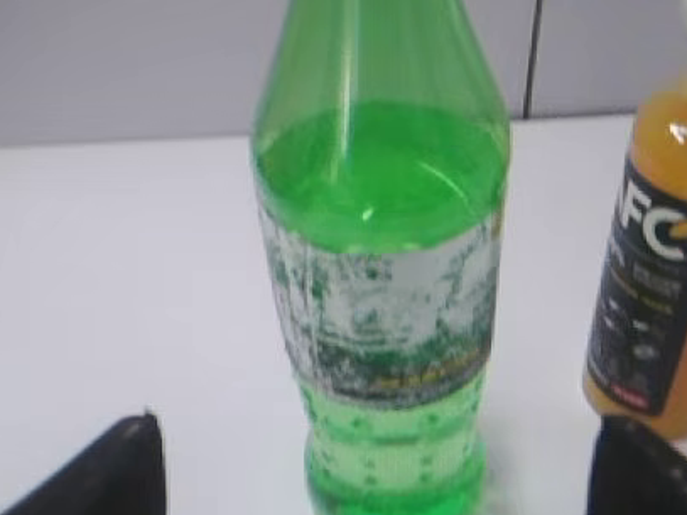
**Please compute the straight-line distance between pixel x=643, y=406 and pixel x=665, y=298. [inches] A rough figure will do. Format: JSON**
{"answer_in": 2}

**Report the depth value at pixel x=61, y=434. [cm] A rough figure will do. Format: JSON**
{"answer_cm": 31}

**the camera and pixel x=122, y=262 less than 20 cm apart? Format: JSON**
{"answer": false}

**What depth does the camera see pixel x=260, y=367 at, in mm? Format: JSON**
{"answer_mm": 329}

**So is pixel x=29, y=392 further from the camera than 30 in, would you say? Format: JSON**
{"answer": false}

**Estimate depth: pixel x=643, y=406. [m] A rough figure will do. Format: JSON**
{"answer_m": 0.28}

